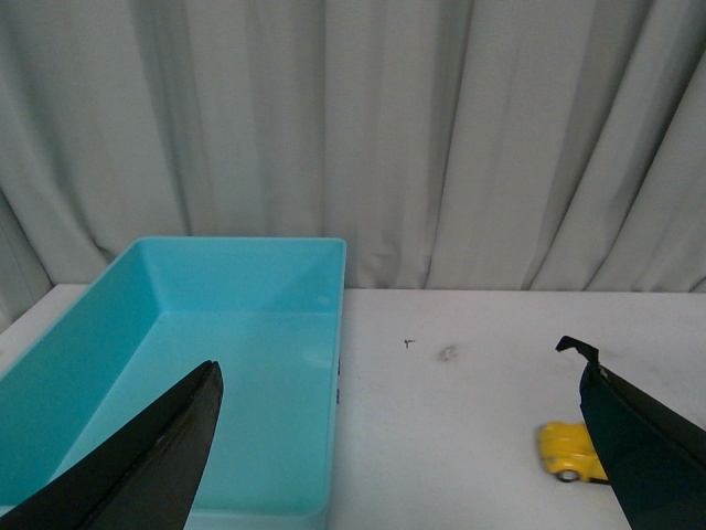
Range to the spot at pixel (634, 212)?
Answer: around 52.3 cm
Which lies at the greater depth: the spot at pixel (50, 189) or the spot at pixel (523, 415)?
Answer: the spot at pixel (50, 189)
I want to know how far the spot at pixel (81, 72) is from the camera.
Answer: around 44.1 cm
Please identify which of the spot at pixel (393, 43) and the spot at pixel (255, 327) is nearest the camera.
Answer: the spot at pixel (393, 43)
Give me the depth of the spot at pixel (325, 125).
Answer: around 46.2 cm
